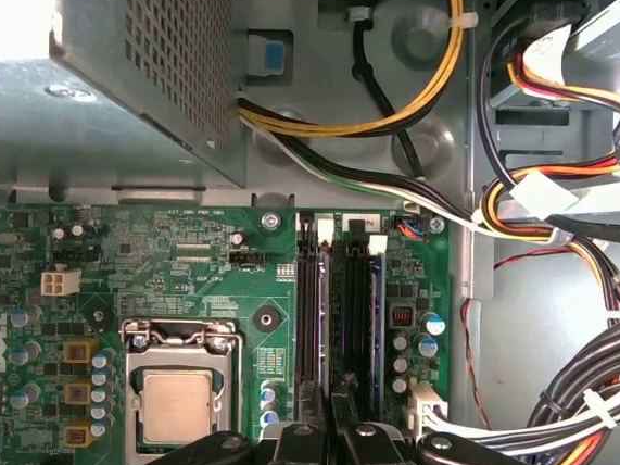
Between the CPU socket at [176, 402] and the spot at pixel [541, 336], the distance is 171 mm.
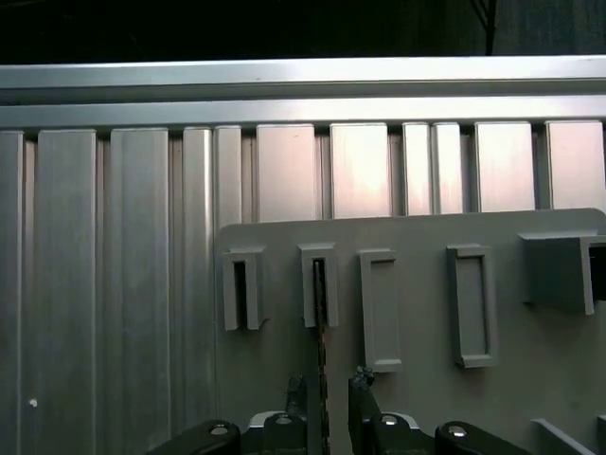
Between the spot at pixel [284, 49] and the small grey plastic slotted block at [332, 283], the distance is 1031 mm.
